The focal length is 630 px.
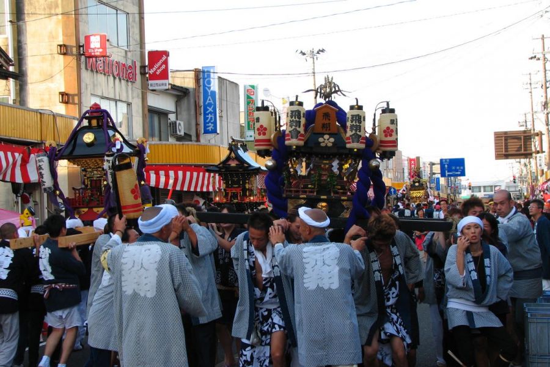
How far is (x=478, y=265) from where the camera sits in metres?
6.31

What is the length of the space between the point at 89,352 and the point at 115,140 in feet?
13.3

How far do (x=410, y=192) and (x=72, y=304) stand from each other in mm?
26843

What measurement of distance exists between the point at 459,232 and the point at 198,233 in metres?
2.67

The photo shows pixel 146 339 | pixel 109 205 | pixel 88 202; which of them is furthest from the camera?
pixel 88 202

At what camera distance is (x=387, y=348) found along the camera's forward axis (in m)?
6.04

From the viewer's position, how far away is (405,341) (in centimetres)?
605

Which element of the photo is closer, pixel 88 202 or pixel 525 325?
pixel 525 325

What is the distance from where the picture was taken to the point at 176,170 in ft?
71.9

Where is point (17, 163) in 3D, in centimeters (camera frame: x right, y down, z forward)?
(-567, -45, 1387)

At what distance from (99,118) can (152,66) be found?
13272mm

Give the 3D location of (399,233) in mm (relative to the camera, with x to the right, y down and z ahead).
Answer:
(1251, 501, 6336)

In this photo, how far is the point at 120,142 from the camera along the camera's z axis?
448 inches

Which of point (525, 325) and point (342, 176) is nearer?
point (525, 325)

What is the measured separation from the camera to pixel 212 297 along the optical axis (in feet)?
22.1

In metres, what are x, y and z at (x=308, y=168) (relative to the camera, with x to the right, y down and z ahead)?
(0.45, -0.20, 8.46)

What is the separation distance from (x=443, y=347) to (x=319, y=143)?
2988mm

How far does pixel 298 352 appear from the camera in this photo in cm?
568

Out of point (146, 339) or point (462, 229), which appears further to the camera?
point (462, 229)

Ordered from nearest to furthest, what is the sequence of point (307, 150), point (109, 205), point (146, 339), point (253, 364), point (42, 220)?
1. point (146, 339)
2. point (253, 364)
3. point (307, 150)
4. point (109, 205)
5. point (42, 220)

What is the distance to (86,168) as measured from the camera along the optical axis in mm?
12461

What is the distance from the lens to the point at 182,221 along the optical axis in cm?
592

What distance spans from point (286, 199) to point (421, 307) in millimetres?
5000
